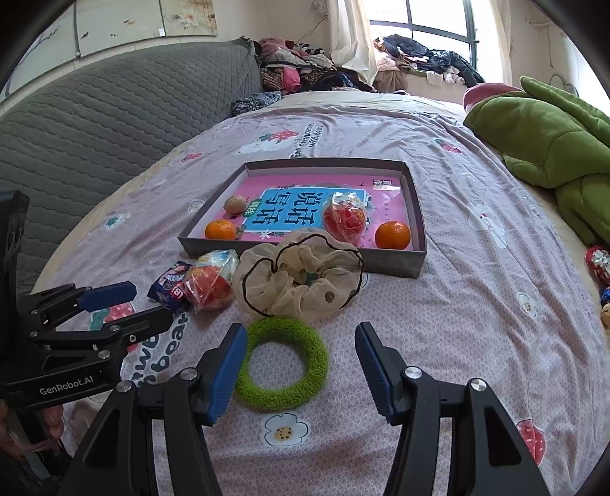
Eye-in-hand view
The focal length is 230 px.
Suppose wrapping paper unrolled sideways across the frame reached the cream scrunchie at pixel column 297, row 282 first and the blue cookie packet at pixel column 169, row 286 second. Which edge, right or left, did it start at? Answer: right
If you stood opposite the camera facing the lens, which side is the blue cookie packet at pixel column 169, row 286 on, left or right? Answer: right
